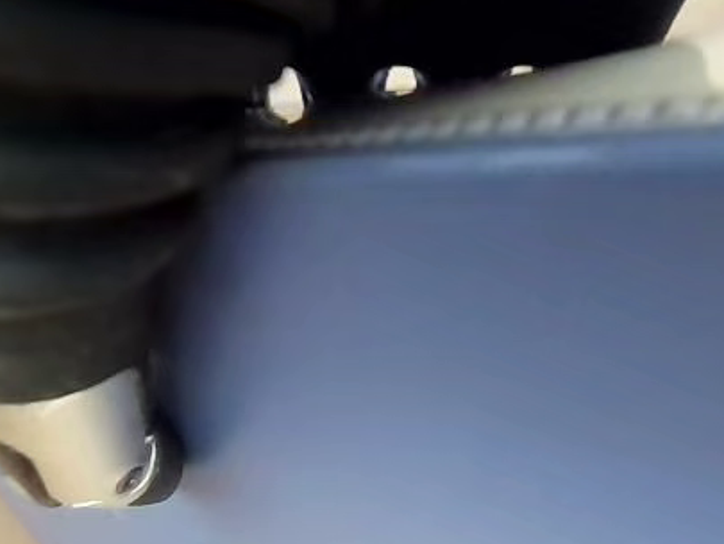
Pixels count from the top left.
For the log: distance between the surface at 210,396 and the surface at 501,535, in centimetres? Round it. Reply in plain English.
5 centimeters
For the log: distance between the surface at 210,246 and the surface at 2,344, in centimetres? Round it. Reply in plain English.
3 centimeters
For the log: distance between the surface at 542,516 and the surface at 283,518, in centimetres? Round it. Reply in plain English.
5 centimeters
